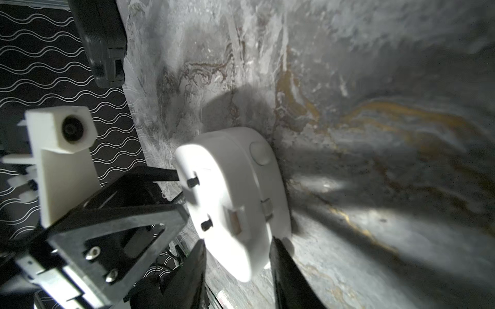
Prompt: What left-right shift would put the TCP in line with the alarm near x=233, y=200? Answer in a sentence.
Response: The left/right gap between the gripper fingers and the alarm near x=233, y=200 measures 0.4 centimeters to the left.

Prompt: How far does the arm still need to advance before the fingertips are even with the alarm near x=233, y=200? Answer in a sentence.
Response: Along where the gripper points, the separation between its tips and the alarm near x=233, y=200 is 0.8 centimeters.

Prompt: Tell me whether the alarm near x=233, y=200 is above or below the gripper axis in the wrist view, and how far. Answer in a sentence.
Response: In the gripper's own frame, the alarm near x=233, y=200's up/down displacement from the approach line is 2.5 centimeters up.

